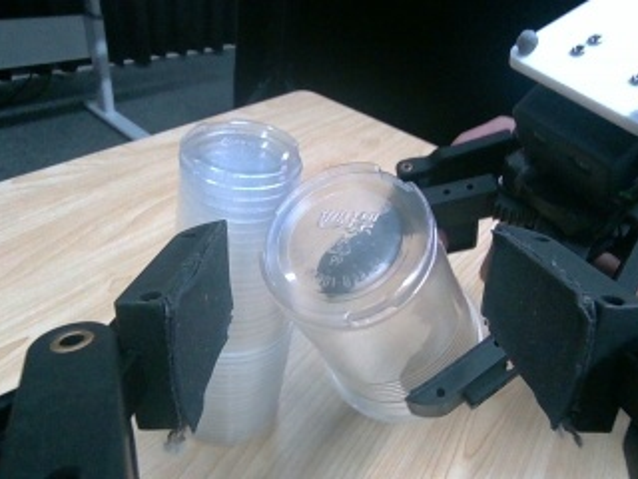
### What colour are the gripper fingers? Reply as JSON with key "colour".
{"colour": "black"}

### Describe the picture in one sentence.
Black robot grippers are around a tilted clear plastic cup beside a stack of similar cups on a light wooden table.

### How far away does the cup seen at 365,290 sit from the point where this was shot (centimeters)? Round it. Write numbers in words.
Eleven centimetres.

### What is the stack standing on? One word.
Table

